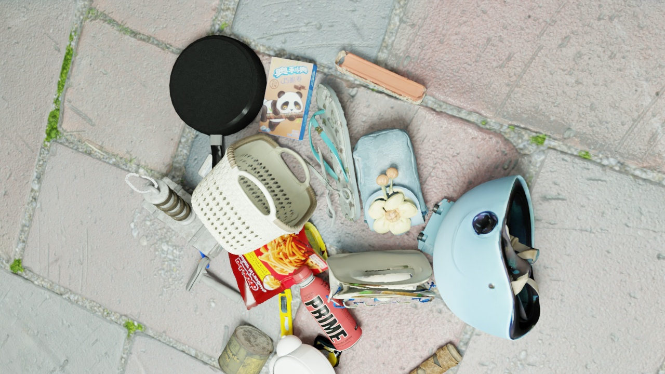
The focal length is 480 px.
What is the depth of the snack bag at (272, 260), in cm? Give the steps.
Edges: (236, 283), (326, 247)
Actual span parallel to the image plane ≈ 19.6 cm
Span in the image = √((326 − 236)² + (283 − 247)²) = 97 px
Depth = focal length × actual span ÷ span in the image = 480 × 19.6 ÷ 97 = 97.0 cm
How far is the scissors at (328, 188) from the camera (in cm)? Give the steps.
Edges: (305, 157), (333, 224)
Actual span parallel to the image plane ≈ 13.9 cm
Span in the image = √((333 − 305)² + (224 − 157)²) = 73 px
Depth = focal length × actual span ÷ span in the image = 480 × 13.9 ÷ 73 = 91.4 cm
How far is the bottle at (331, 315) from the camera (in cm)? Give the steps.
Edges: (298, 268), (353, 345)
Actual span parallel to the image plane ≈ 18.3 cm
Span in the image = √((353 − 298)² + (345 − 268)²) = 95 px
Depth = focal length × actual span ÷ span in the image = 480 × 18.3 ÷ 95 = 92.5 cm
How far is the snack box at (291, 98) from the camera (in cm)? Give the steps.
Edges: (294, 60), (280, 136)
Actual span parallel to the image plane ≈ 15.3 cm
Span in the image = √((294 − 280)² + (136 − 60)²) = 77 px
Depth = focal length × actual span ÷ span in the image = 480 × 15.3 ÷ 77 = 95.4 cm
